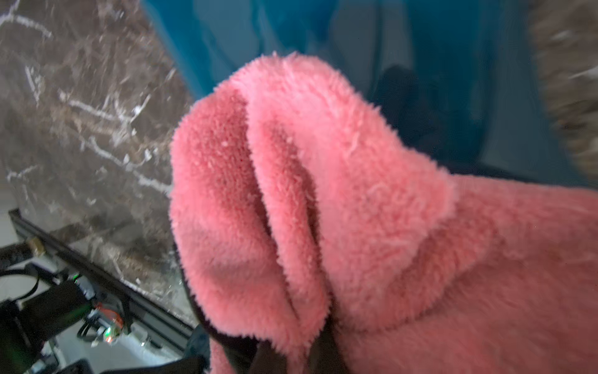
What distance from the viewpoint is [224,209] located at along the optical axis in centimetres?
7.3

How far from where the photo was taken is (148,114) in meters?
0.191

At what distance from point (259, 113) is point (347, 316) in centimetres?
7.4

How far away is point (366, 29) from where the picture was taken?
107mm

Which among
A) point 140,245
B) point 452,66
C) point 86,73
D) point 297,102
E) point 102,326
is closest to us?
point 297,102

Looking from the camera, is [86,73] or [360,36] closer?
[360,36]

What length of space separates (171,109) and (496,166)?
0.223 meters

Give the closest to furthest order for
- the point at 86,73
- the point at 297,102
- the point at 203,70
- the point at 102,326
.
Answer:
the point at 297,102, the point at 203,70, the point at 86,73, the point at 102,326

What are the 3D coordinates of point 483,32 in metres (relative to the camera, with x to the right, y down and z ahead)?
(0.080, -0.062, 0.090)

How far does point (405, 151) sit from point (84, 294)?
480 mm

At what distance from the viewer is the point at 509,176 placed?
9.8 centimetres

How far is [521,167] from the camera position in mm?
96

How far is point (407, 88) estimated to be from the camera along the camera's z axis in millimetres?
107

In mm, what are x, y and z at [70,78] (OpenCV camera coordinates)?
(-249, -109, 228)

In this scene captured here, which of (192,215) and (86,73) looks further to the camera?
(86,73)

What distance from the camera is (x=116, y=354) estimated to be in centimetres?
38.2

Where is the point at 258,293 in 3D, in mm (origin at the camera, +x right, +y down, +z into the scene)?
(-14, 35, 72)

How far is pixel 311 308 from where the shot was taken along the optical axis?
71mm

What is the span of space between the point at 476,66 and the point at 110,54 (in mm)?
279

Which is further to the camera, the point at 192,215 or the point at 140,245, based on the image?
the point at 140,245

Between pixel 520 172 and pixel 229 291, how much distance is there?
0.135 m

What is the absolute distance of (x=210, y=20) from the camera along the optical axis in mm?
141

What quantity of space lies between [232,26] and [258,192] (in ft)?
0.387
